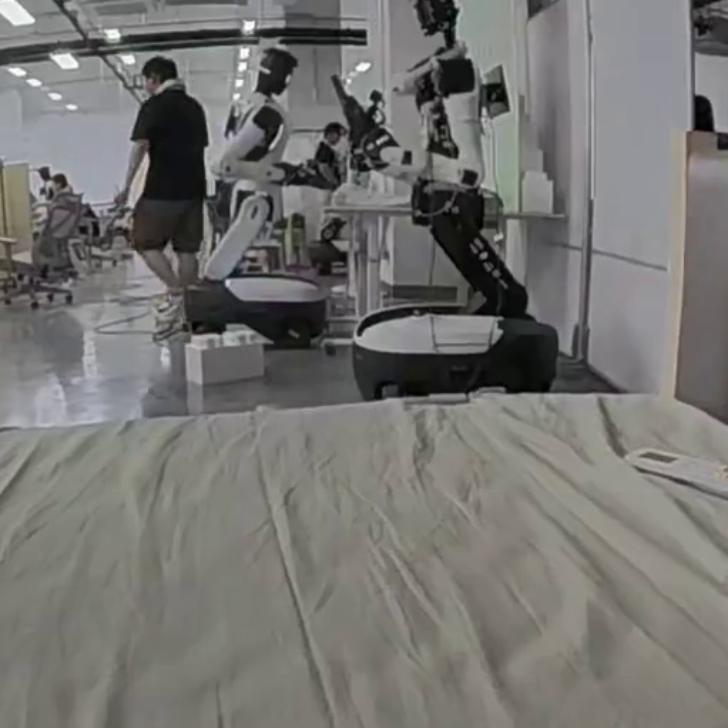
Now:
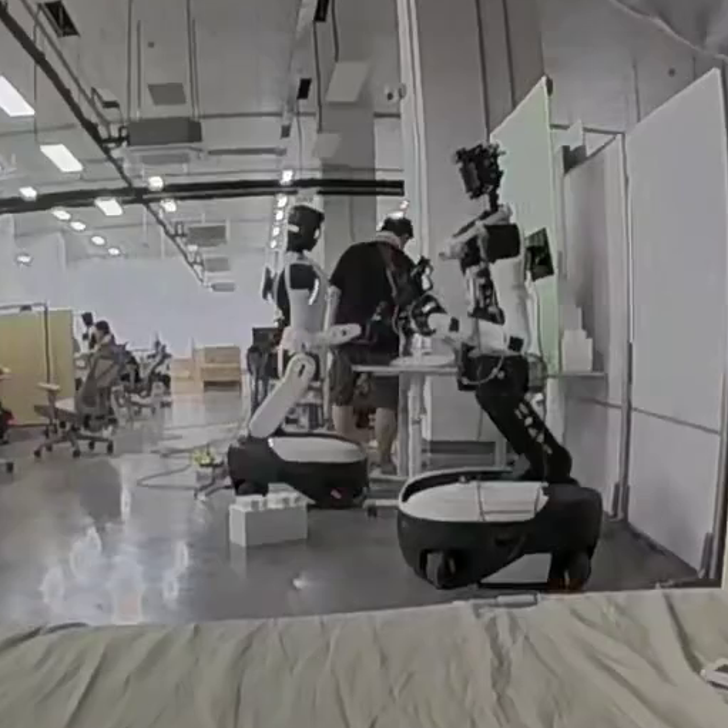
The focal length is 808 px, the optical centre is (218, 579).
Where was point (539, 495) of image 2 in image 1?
[493, 328]
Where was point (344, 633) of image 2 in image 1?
[271, 423]
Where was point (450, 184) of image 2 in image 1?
[408, 24]
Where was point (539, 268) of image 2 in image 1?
[495, 105]
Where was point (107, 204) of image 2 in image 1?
[63, 58]
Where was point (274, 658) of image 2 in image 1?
[200, 444]
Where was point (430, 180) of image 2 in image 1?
[393, 24]
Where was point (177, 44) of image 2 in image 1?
out of view
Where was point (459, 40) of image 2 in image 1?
out of view
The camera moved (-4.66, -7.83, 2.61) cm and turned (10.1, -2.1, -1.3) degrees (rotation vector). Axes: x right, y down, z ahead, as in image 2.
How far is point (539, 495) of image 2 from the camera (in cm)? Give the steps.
Match in image 1: (493, 328)
Lens distortion: too large to triangulate
Depth ≈ 257.7 cm
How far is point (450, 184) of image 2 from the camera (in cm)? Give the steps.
Match in image 1: (408, 24)
Lens distortion: too large to triangulate
Depth ≈ 530.3 cm
